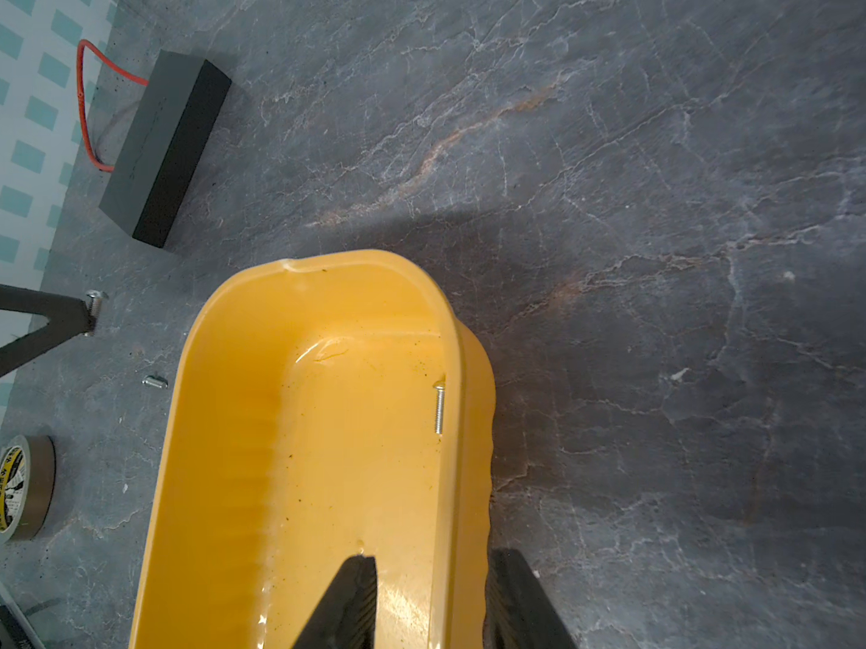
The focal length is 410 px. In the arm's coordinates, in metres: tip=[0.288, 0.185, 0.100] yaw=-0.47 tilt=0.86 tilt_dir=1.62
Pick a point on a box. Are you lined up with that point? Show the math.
Box: at (235, 442)
Spot straight below the gripper: (544, 535)
Gap right in the picture ≈ -0.180 m
Gap up in the picture ≈ 0.038 m
Picture right, in the arm's axes = (cos(yaw), sin(yaw)) = (cos(-0.47), sin(-0.47)) = (0.892, -0.453)
Picture up, in the arm's axes = (-sin(yaw), cos(yaw)) = (0.453, 0.892)
Move = gap right · picture right + gap up · picture up = -0.180 · (0.892, -0.453) + 0.038 · (0.453, 0.892) = (-0.143, 0.115) m
New position = tip + move = (0.288, 0.185) + (-0.143, 0.115) = (0.145, 0.300) m
Length of the move = √((-0.143)² + 0.115²) = 0.184 m
Lined up (within 0.02 m)? 0.184 ≥ 0.02, so no
